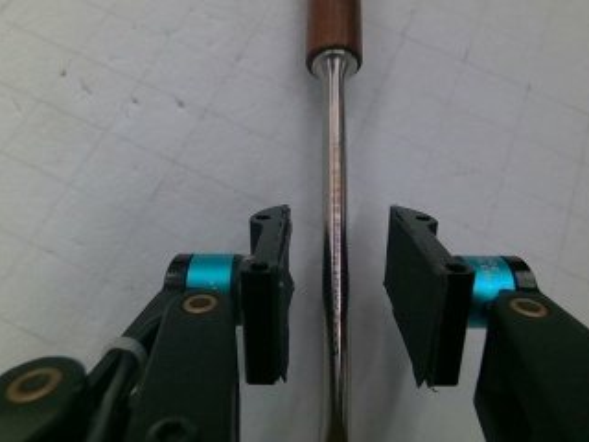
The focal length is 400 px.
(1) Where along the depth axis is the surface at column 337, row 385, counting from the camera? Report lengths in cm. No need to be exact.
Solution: It's 9 centimeters away.
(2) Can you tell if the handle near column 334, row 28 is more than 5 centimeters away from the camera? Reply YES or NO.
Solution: YES.
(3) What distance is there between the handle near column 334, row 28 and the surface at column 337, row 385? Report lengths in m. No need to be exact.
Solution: My estimate is 0.10 meters.
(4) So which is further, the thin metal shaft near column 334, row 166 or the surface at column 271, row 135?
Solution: The surface at column 271, row 135.
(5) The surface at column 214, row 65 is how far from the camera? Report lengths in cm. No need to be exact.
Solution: The surface at column 214, row 65 sits about 13 centimeters away.
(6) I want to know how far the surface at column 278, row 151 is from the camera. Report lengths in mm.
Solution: Roughly 127 millimeters from the viewpoint.
